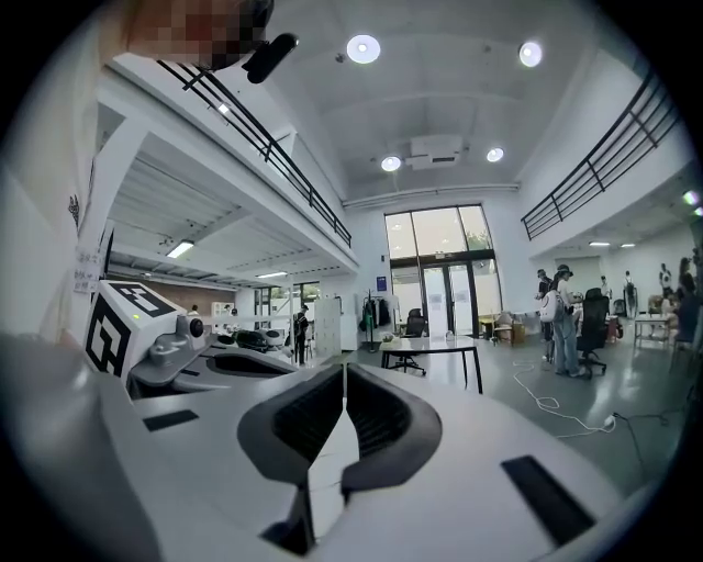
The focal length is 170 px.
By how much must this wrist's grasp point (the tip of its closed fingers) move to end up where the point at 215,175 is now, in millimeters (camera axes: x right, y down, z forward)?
(-1240, -1028, 1007)

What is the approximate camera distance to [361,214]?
502.0 centimetres

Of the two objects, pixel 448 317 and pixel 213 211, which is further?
pixel 448 317

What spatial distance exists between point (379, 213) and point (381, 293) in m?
2.466

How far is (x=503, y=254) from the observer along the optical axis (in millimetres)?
3601

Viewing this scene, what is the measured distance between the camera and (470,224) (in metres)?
4.186

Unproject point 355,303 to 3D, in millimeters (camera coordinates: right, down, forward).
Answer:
(99, 624, 4560)

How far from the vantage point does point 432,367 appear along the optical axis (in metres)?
2.706

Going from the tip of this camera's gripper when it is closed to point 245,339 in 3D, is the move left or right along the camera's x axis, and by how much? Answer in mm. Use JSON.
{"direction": "left", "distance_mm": 1148}

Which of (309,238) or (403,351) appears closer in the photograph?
(403,351)

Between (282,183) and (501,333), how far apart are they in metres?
5.284

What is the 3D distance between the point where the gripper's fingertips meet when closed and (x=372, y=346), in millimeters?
4130

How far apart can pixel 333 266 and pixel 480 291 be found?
4109mm

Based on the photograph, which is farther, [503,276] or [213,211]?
[503,276]

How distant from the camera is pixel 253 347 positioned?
1.549 meters

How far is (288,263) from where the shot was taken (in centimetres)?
396.6

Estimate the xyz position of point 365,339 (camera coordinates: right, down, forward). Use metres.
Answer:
(0.354, 1.545, 4.215)

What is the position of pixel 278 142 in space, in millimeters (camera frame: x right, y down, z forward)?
(-1509, -2867, 2663)

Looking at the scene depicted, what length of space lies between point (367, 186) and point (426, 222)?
217.0 centimetres

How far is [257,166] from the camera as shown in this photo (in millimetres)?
1461

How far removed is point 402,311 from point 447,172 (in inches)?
163.57

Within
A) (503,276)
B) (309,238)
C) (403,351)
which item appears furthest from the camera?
(503,276)

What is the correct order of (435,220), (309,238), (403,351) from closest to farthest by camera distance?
(403,351) → (309,238) → (435,220)

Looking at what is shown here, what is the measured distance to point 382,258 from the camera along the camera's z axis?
4.590 metres

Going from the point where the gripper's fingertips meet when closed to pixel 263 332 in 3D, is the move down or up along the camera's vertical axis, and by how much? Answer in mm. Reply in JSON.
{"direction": "down", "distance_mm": 569}

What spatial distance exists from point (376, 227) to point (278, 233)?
3.004m

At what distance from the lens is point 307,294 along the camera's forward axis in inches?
210.41
